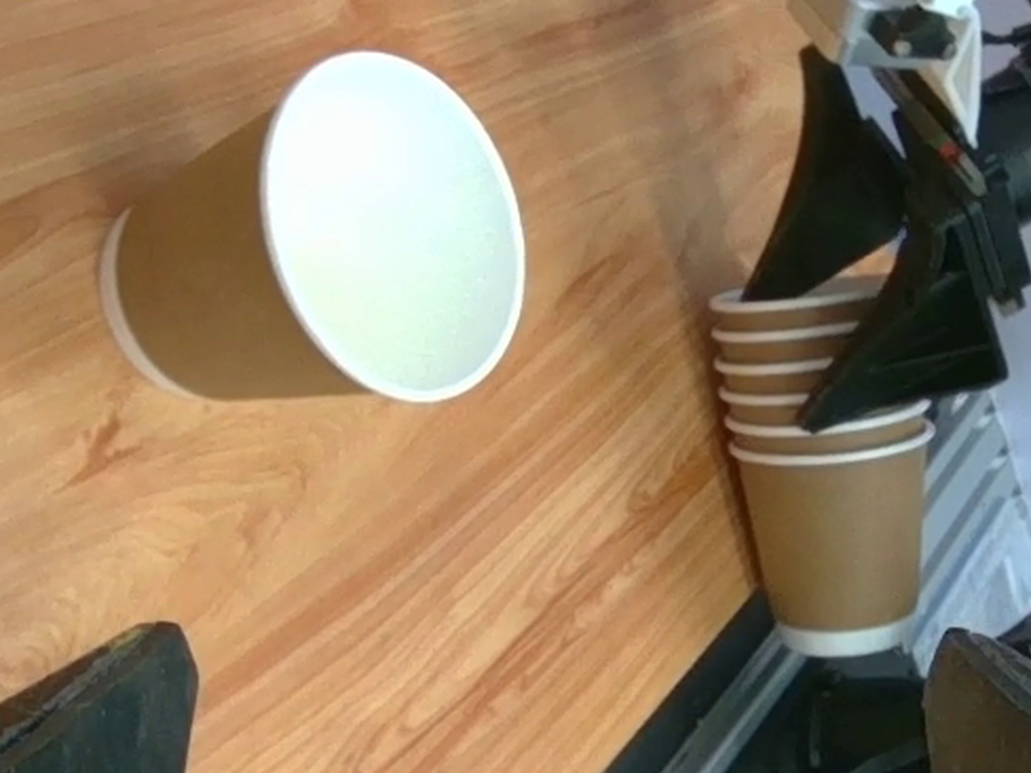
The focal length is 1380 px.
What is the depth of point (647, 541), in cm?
56.8
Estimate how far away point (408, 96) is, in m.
0.358
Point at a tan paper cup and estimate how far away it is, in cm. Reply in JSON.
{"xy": [258, 277], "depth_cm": 31.7}
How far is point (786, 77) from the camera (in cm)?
70.5
